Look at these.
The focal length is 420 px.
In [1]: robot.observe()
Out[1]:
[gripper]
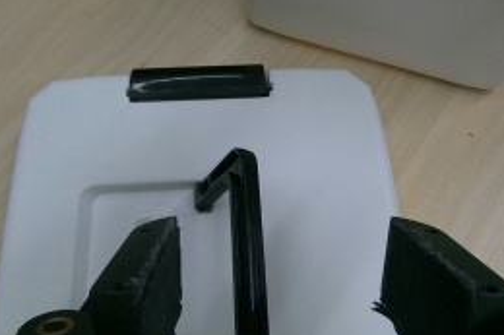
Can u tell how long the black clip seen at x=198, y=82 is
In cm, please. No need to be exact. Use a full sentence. Measured end to end, the black clip seen at x=198, y=82 is approximately 7cm.
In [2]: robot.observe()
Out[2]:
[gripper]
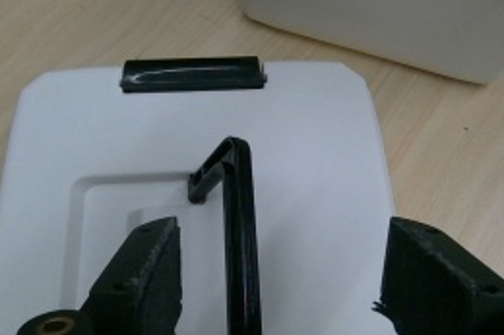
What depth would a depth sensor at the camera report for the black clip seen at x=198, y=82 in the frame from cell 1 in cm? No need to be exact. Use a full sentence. In camera coordinates, the black clip seen at x=198, y=82 in the frame from cell 1 has a depth of 20cm.
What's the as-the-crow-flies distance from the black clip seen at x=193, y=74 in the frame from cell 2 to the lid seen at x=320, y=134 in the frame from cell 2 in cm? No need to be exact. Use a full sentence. The Euclidean distance from the black clip seen at x=193, y=74 in the frame from cell 2 to the lid seen at x=320, y=134 in the frame from cell 2 measures 7cm.
